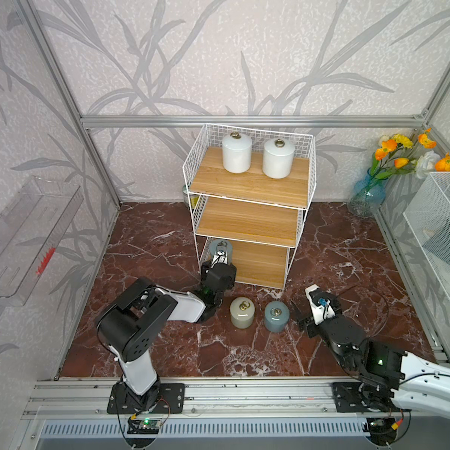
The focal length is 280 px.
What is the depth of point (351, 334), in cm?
56.0
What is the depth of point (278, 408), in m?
0.738
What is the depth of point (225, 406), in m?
0.742
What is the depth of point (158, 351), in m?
0.834
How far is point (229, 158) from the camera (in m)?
0.698
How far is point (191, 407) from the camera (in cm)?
73.9
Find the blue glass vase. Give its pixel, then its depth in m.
(368, 197), 1.110 m
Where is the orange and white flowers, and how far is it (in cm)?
(396, 154), 103.8 cm
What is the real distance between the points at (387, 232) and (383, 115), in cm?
48.0
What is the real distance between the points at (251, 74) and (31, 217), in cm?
76.8
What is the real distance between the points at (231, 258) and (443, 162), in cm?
74.0
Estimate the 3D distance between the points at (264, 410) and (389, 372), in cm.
36.1
